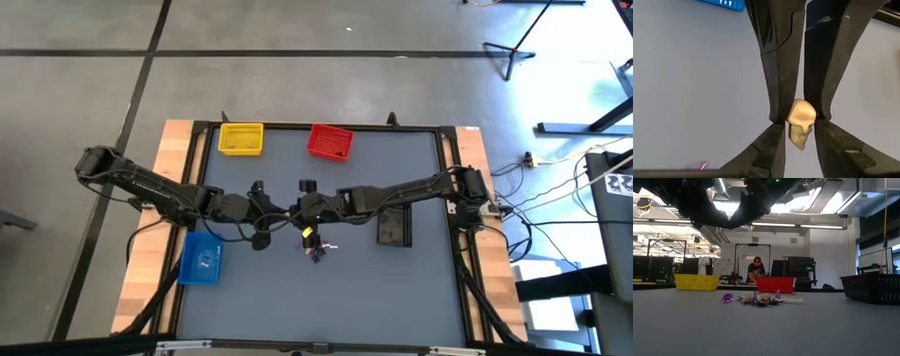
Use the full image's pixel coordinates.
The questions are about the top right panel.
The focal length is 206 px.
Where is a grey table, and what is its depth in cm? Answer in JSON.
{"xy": [655, 89], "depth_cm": 24.2}
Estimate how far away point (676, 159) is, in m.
0.22
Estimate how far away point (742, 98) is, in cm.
27.0
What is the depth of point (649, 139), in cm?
21.8
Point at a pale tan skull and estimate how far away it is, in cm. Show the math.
Location: (800, 122)
Edges: (787, 119), (812, 129)
Span in the image = sqrt((812 - 787)^2 + (129 - 119)^2) = 27 px
Real span: about 1.4 cm
Distance = focal length * real span / span in the image = 206 * 1.4 / 27 = 10.7 cm
